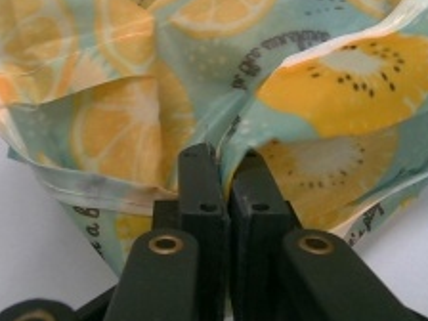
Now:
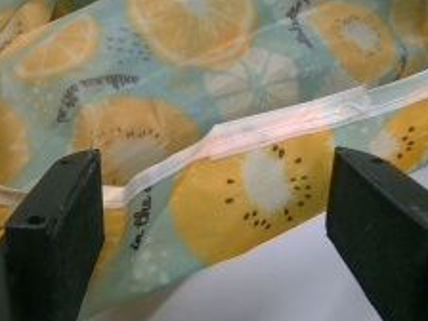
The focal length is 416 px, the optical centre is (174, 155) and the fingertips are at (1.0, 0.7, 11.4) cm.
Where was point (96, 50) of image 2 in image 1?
out of view
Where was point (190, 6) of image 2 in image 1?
out of view
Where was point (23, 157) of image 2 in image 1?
[188, 128]
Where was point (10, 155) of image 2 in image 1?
[172, 126]
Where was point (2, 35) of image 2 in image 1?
out of view
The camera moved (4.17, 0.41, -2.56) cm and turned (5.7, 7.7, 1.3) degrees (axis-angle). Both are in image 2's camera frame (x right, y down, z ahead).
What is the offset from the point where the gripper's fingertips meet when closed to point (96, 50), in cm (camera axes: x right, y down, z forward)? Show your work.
Same point in image 1: out of view, so can't triangulate
Depth ≈ 14.6 cm
Right of the camera = (x - centre x) * depth / focal length = (96 - 174) * 14.6 / 416 = -2.7 cm
Down from the camera = (y - centre y) * depth / focal length = (50 - 155) * 14.6 / 416 = -3.7 cm
Offset = (right, down, depth) - fingertips = (-2.7, -3.7, 14.6) - (1.0, 0.7, 11.4) = (-3.7, -4.4, 3.2) cm
Is that point where the fingertips would close? no
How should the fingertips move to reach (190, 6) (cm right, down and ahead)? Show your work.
Same point in image 1: out of view, so can't triangulate
Depth ≈ 15.9 cm
Right of the camera = (x - centre x) * depth / focal length = (190 - 174) * 15.9 / 416 = 0.6 cm
Down from the camera = (y - centre y) * depth / focal length = (6 - 155) * 15.9 / 416 = -5.7 cm
Offset = (right, down, depth) - fingertips = (0.6, -5.7, 15.9) - (1.0, 0.7, 11.4) = (-0.4, -6.4, 4.5) cm
Is that point where the fingertips would close? no
